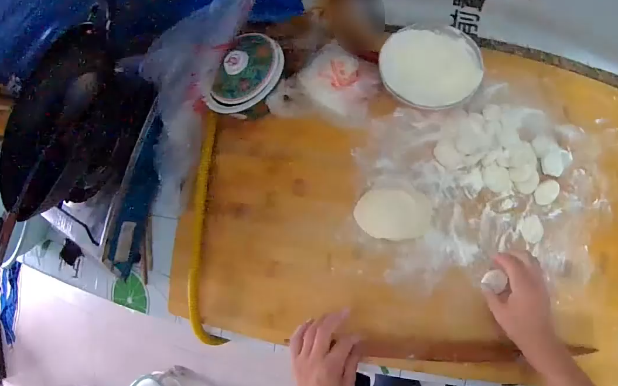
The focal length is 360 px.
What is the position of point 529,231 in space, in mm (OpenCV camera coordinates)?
(306, 46, 434)

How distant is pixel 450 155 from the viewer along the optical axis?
481 millimetres

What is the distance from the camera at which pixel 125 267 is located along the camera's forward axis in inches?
23.37

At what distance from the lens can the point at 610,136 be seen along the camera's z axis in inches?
17.05

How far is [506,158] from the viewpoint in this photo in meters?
0.438

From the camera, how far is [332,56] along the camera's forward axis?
1.623 ft

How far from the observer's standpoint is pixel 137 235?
593mm

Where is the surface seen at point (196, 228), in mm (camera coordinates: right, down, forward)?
(-192, 51, 588)

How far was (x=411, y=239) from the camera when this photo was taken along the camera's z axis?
0.473 m

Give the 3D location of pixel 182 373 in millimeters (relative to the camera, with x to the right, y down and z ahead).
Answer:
(-566, 687, 1290)

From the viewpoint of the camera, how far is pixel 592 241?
0.406 metres

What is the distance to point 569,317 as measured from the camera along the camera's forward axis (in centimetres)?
40.6
